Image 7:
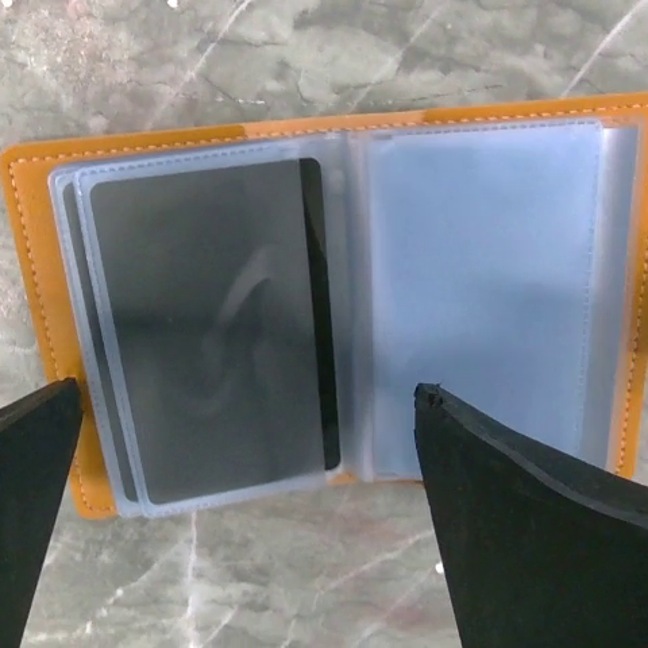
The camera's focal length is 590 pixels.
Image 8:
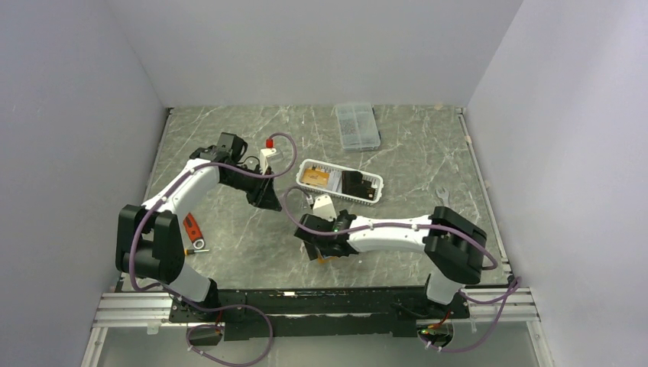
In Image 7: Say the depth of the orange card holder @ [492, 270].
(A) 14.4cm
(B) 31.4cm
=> A
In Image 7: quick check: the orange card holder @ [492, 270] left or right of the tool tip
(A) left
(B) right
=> B
